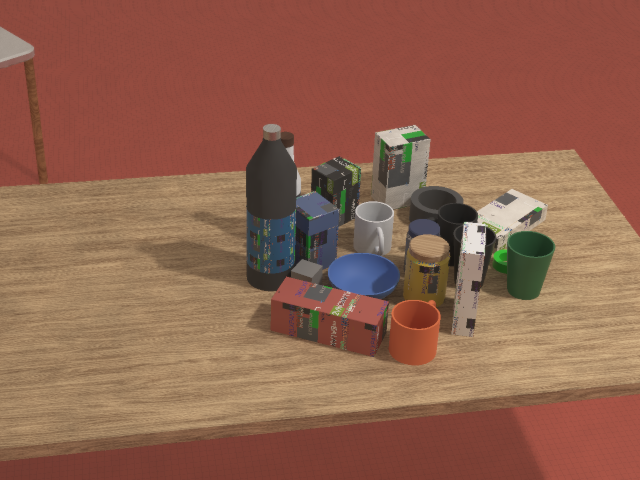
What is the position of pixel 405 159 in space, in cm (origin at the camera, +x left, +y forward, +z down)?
(-16.9, 219.9, -15.9)

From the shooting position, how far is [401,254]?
2.13 metres

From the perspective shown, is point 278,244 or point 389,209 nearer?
point 278,244

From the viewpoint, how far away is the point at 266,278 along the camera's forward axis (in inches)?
78.75

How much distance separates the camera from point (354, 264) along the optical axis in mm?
2058

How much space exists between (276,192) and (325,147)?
1.91 m

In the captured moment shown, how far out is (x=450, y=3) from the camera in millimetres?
4891

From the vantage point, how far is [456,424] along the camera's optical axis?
8.804ft

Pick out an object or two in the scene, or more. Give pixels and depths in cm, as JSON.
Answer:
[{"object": "bottle", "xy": [270, 212], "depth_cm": 192.1}]

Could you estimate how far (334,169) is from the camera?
215.6cm

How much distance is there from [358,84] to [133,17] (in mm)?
1088

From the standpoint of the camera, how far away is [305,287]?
191.4cm

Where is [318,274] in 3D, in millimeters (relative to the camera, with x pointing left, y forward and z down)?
(3, 2007, 62)

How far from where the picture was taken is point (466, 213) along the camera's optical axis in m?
2.11

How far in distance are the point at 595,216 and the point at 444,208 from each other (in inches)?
14.28

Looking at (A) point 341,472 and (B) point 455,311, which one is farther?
(A) point 341,472

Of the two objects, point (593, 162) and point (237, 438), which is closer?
point (237, 438)

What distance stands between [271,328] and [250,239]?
168 millimetres
